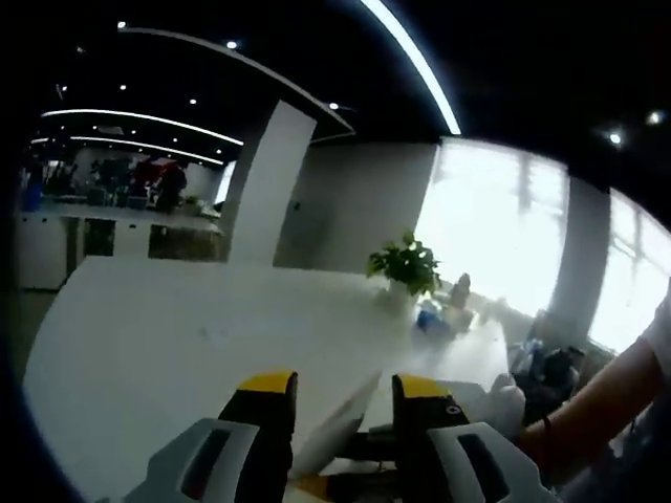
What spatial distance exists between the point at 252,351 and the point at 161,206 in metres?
4.025

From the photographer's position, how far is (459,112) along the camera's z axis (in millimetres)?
1651

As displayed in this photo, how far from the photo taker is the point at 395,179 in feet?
7.832

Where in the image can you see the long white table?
(157, 346)

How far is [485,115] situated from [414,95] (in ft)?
2.632

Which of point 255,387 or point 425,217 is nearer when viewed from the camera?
point 255,387

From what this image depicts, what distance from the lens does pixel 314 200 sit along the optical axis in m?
3.157

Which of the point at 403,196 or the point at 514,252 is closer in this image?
the point at 514,252

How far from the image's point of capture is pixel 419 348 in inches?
25.35

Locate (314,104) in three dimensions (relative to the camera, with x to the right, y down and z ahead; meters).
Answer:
(-0.408, -2.152, 2.194)

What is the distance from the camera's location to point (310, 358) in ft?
1.462

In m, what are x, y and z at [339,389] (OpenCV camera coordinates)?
(-0.013, 0.212, 0.369)

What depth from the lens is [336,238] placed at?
9.467ft

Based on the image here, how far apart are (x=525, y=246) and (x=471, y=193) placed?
79.4 centimetres

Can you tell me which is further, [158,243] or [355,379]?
[158,243]

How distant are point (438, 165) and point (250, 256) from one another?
8.226ft

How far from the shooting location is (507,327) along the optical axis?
1.699 m

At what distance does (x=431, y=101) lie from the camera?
167.5cm
